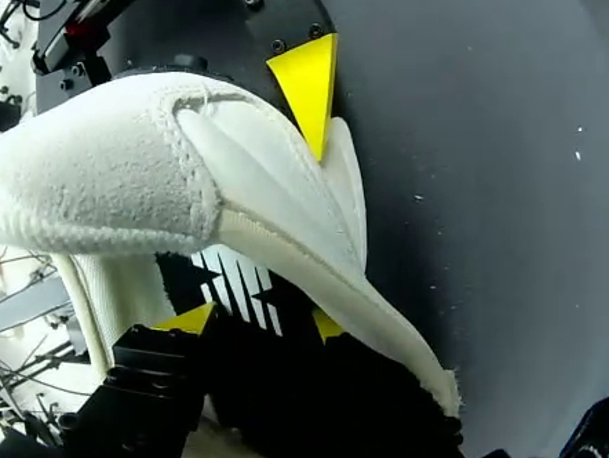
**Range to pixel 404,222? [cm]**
12.2 cm

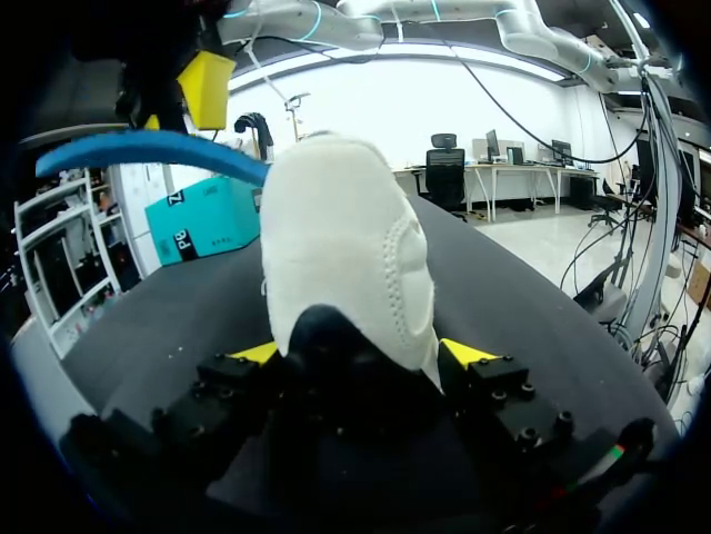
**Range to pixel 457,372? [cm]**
8.1 cm

